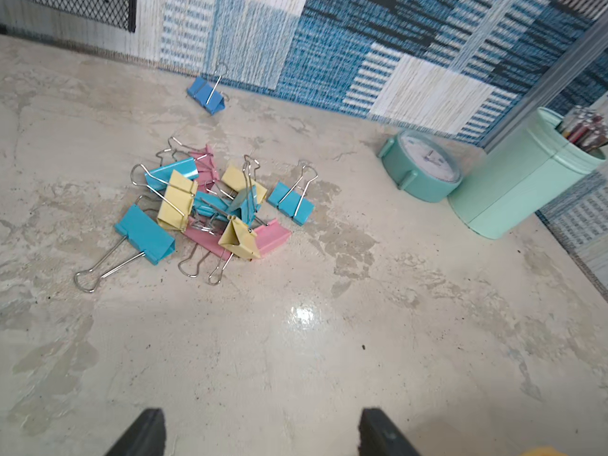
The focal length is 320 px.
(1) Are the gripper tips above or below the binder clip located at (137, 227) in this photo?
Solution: below
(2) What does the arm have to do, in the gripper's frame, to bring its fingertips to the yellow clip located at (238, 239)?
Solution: left: 2.5 cm, then down: 3.8 cm, then forward: 19.6 cm
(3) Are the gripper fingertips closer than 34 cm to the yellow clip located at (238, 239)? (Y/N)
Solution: Y
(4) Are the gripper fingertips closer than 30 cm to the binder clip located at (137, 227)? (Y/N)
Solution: Y
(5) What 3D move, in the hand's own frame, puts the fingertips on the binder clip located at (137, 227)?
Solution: left: 11.5 cm, then down: 2.8 cm, then forward: 19.8 cm
